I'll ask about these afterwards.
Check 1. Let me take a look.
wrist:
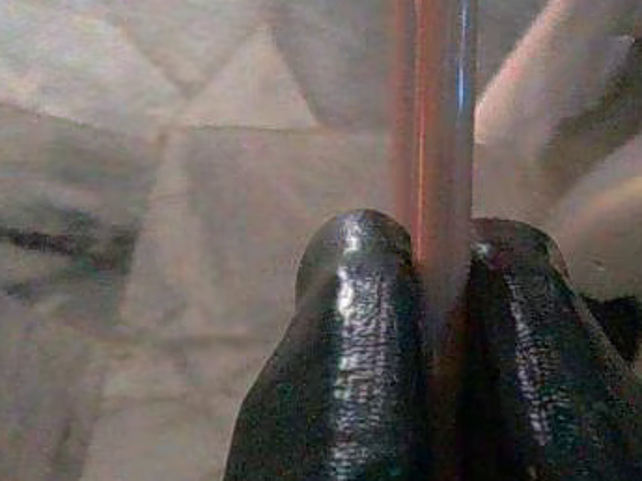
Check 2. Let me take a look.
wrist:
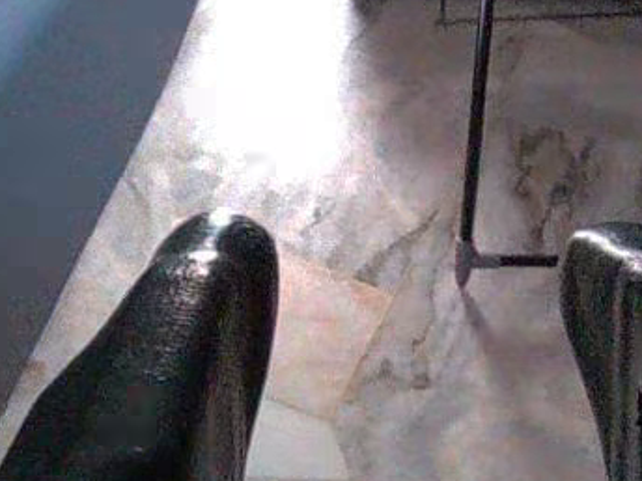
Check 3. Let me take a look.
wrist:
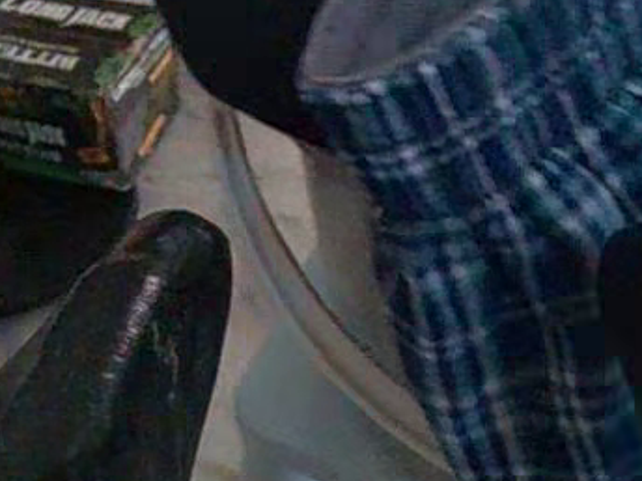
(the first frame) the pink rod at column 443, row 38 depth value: 7.3 cm.
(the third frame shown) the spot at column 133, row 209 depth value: 92.6 cm.
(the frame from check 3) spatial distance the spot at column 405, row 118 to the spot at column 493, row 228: 2.3 cm.
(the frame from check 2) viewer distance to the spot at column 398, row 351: 92.0 cm.
